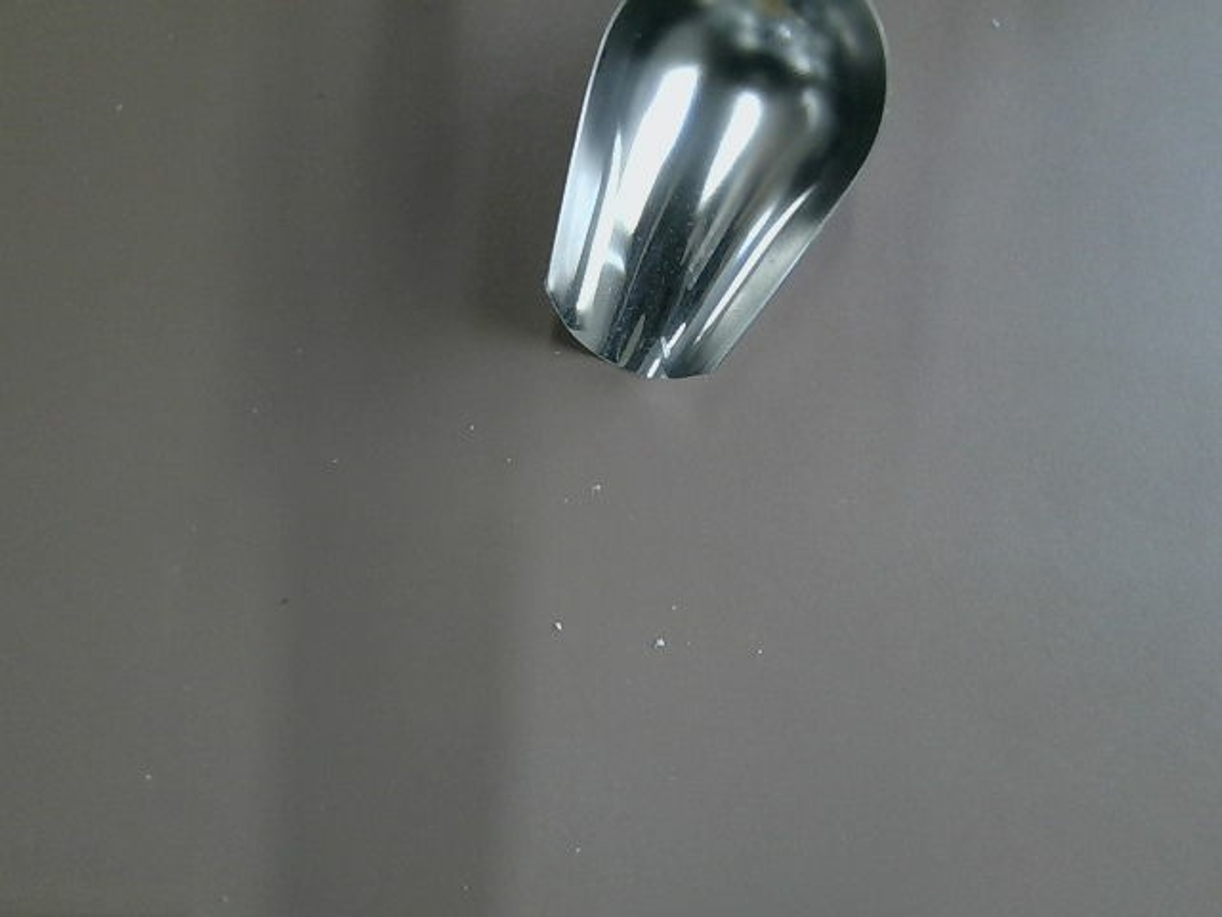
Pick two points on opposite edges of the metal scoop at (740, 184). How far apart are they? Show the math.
Actual span ≈ 9.3 cm
Opposite edges: (574, 147), (834, 206)
Span in the image = sqrt((834 - 574)^2 + (206 - 147)^2) = 267 px
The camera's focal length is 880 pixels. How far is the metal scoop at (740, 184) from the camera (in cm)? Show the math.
Depth = focal length * actual span / span in the image = 880 * 9.3 / 267 = 30.7 cm
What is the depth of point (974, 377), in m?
0.334
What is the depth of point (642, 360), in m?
0.325
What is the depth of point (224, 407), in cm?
34.0
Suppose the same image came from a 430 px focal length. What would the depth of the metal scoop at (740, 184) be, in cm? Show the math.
Depth = focal length * actual span / span in the image = 430 * 9.3 / 267 = 15.0 cm
